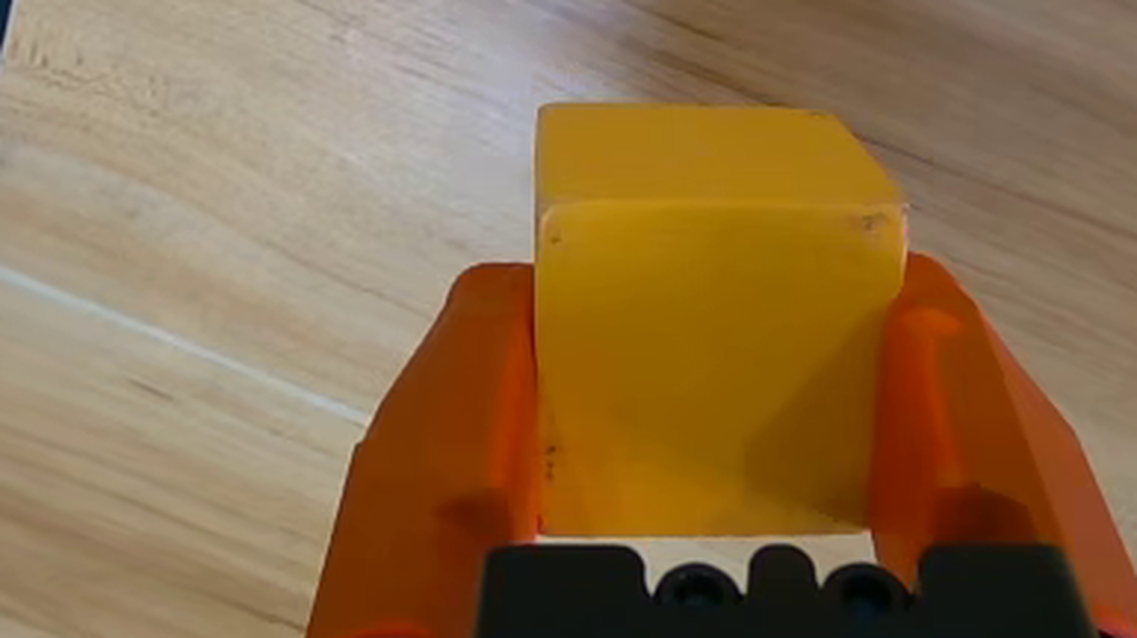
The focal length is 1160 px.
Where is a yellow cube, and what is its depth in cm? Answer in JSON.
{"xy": [719, 240], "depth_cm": 12.2}
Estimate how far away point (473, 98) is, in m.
0.217
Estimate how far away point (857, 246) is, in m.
0.123
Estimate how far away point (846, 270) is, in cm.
12.4
